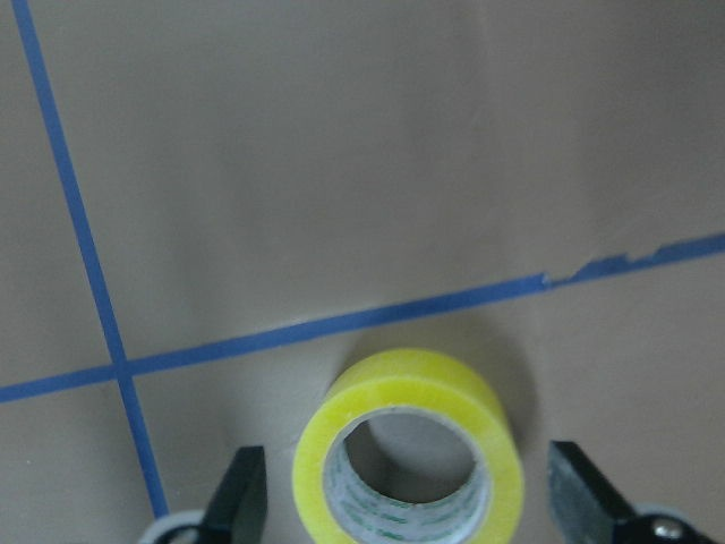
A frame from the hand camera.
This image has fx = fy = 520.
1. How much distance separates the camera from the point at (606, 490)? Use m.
0.123 metres.
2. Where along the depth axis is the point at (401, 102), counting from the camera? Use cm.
27.5 centimetres.
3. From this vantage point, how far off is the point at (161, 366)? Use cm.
31.5 centimetres.
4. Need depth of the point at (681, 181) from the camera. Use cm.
26.2 centimetres.
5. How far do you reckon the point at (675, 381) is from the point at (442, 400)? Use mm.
131 millimetres.
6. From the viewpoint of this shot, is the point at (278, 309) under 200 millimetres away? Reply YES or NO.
NO.
